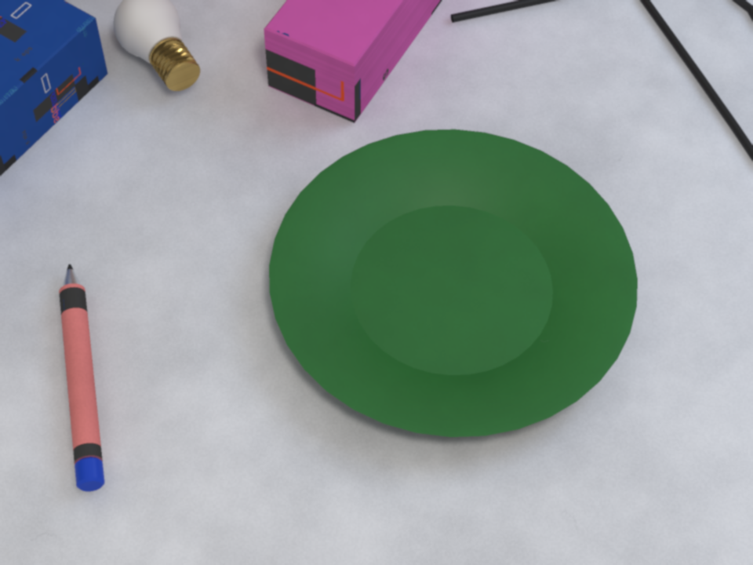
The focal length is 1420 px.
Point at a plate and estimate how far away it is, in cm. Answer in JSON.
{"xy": [452, 282], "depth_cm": 56.2}
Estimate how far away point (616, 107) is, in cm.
61.8
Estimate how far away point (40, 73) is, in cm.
58.1
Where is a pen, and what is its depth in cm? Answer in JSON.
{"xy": [81, 384], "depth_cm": 52.8}
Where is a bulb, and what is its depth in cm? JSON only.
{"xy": [157, 40], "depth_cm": 60.6}
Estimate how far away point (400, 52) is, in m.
0.627
